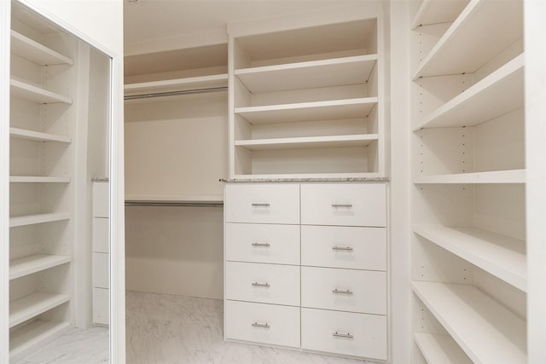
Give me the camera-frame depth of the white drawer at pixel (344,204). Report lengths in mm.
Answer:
Roughly 1745 millimetres from the viewpoint.
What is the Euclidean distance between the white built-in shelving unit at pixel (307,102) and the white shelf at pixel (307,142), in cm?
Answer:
That's roughly 32.3 centimetres.
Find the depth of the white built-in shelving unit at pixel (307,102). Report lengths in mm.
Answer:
Looks like 2104 millimetres.
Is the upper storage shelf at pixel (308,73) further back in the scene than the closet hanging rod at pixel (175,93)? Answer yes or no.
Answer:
no
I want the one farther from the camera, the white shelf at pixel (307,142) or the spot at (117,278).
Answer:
The white shelf at pixel (307,142) is more distant.
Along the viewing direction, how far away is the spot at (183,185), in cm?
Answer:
Its depth is about 253.0 centimetres.
